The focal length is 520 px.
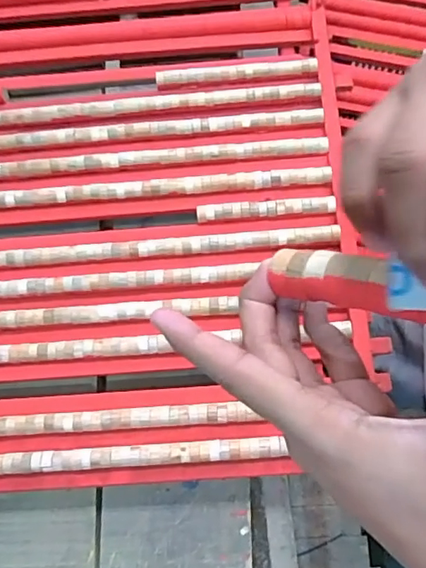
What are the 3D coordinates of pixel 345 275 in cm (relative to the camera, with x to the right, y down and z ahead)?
(5.3, -0.3, 20.9)

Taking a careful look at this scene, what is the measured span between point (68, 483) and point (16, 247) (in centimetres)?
28.5

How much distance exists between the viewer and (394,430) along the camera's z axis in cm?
17.5

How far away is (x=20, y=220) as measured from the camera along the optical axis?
2.215ft

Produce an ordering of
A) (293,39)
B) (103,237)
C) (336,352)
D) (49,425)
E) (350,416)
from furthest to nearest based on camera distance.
(293,39) → (103,237) → (49,425) → (336,352) → (350,416)

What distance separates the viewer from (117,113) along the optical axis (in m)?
0.70

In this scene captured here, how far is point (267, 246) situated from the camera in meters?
0.63

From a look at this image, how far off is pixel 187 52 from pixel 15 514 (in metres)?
0.64

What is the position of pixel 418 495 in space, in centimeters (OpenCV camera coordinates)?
(6.9, 7.1, 17.0)

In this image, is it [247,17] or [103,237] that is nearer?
[103,237]

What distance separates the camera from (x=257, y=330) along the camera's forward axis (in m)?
0.23

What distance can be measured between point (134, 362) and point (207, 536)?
22.0cm

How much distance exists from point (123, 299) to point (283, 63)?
14.85 inches

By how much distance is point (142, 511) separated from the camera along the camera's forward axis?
613 millimetres

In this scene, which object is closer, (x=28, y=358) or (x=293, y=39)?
(x=28, y=358)

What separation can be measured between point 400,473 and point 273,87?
60.6cm

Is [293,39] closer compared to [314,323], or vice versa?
[314,323]

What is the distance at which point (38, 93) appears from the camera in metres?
0.74

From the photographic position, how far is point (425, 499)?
169 mm

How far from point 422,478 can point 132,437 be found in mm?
456

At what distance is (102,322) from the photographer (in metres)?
0.62

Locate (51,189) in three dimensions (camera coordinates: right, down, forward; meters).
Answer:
(-0.201, -0.116, 0.670)

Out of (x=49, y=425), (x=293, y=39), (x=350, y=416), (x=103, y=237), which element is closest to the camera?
(x=350, y=416)
